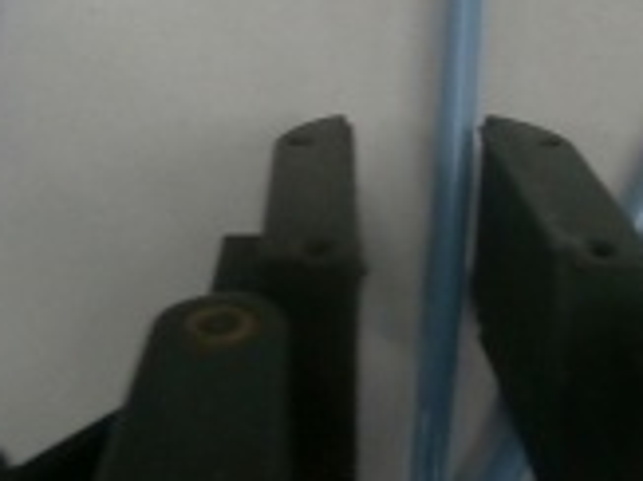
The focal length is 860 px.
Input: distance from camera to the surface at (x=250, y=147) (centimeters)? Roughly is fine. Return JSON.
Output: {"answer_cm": 11}
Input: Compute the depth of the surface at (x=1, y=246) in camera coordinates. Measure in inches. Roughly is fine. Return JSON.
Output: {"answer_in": 5}
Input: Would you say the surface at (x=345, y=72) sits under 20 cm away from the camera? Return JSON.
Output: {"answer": true}
